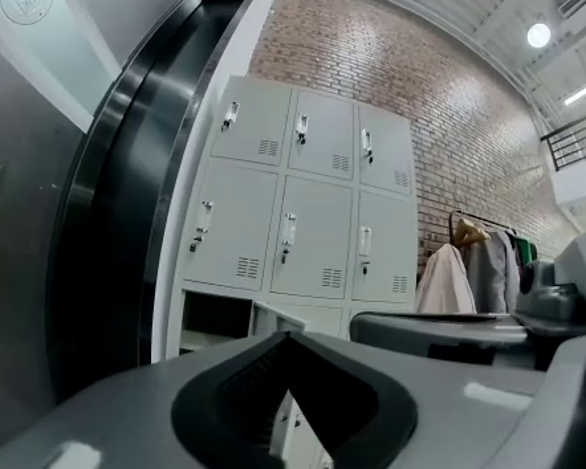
### Report the depth value at pixel [211, 135].
(A) 117.3 centimetres (B) 68.0 centimetres
B

### Which has the larger distance to the camera, pixel [414, 110] or pixel [415, 260]?
(A) pixel [415, 260] (B) pixel [414, 110]
B

### Depth reading at pixel [243, 125]?
(A) 18.1 centimetres (B) 71.0 centimetres (C) 28.5 centimetres (D) 45.0 centimetres
B

